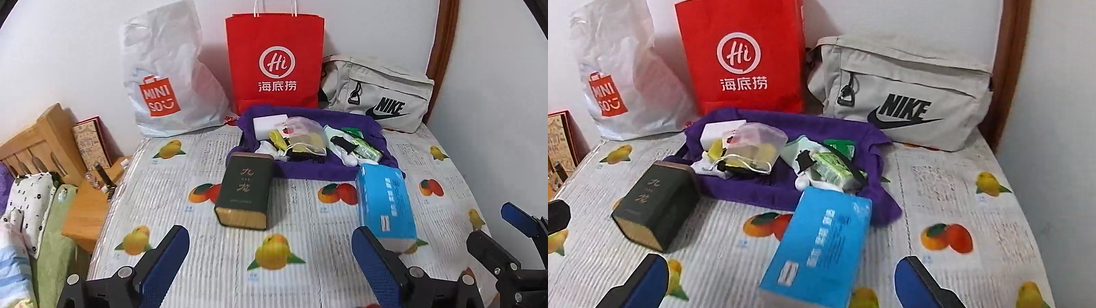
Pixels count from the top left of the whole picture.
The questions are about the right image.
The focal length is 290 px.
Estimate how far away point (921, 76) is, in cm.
45.6
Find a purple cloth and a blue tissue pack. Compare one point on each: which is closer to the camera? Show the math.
Purple cloth: at (739, 187), depth ≈ 41.6 cm
Blue tissue pack: at (816, 252), depth ≈ 29.1 cm
Compare the depths: 29.1 < 41.6
Closer to the camera: blue tissue pack
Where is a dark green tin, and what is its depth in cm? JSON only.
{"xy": [657, 205], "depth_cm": 35.3}
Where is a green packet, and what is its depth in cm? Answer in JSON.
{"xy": [835, 172], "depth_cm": 39.8}
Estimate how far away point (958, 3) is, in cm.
47.6
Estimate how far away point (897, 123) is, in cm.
49.3
